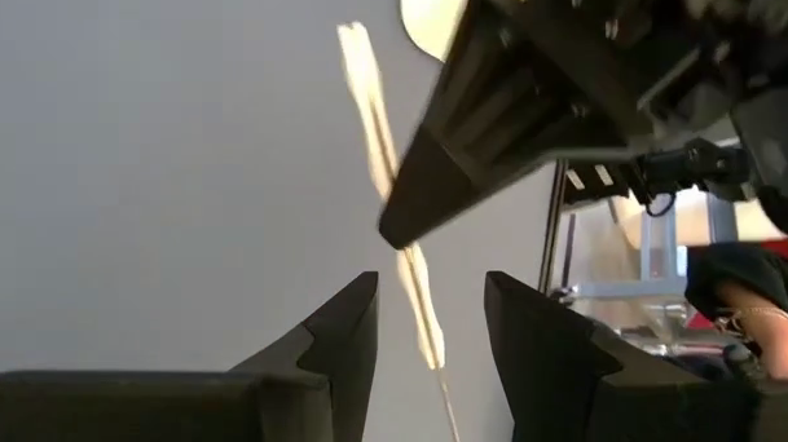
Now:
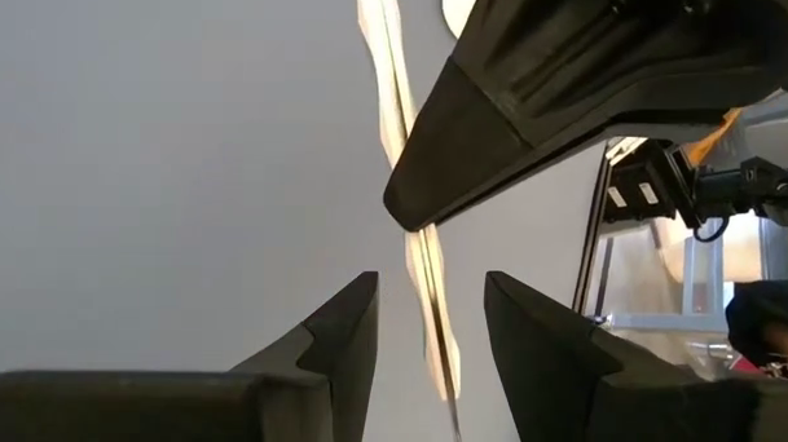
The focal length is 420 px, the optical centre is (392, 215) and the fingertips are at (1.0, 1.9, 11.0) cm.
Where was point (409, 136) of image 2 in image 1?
[394, 179]
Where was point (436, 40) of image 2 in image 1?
[406, 59]
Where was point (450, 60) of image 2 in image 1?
[422, 128]
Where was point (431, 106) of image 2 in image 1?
[409, 162]
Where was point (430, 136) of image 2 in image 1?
[410, 184]
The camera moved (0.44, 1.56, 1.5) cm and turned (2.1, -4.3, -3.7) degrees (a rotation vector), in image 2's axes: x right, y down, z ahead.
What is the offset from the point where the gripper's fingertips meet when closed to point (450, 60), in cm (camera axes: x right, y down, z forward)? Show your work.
In image 1: (422, 128)
Lens distortion: small
With the camera's turn undone = (422, 128) rotated by (-2.1, 4.3, 3.7) degrees = (459, 146)
Shift in y = 146 − 60 = 86 px
Pixels from centre = 146 − 215 = -69 px
Depth = (focal length × move down − pixels from centre × move ahead) / shift = (420 × 1.56 − (-69) × 1.5) / 86 = (655.2 − (-103.5)) / 86 = 758.7 / 86 = 8.8 cm
Right of the camera = (x − centre x) × depth / focal length = (450 − 392) × 8.8 / 420 = 1.2 cm
Down from the camera = (y − centre y) × depth / focal length = (60 − 215) × 8.8 / 420 = -3.2 cm
Offset = (right, down, depth) − fingertips = (1.2, -3.2, 8.8) − (1.0, 1.9, 11.0) = (0.2, -5.1, -2.2) cm
If I closed now, would that point be between the fingertips? no
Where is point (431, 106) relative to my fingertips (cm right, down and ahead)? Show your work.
In image 1: (409, 162)
Lens distortion: small
With the camera's turn undone = (409, 162) rotated by (-2.1, 4.3, 3.7) degrees = (443, 180)
Shift in y = 180 − 106 = 74 px
Pixels from centre = 180 − 215 = -35 px
Depth = (focal length × move down − pixels from centre × move ahead) / shift = (420 × 1.56 − (-35) × 1.5) / 74 = (655.2 − (-52.5)) / 74 = 707.7 / 74 = 9.6 cm
Right of the camera = (x − centre x) × depth / focal length = (431 − 392) × 9.6 / 420 = 0.9 cm
Down from the camera = (y − centre y) × depth / focal length = (106 − 215) × 9.6 / 420 = -2.5 cm
Offset = (right, down, depth) − fingertips = (0.9, -2.5, 9.6) − (1.0, 1.9, 11.0) = (-0.1, -4.4, -1.4) cm
If I closed now, would that point be between the fingertips? no
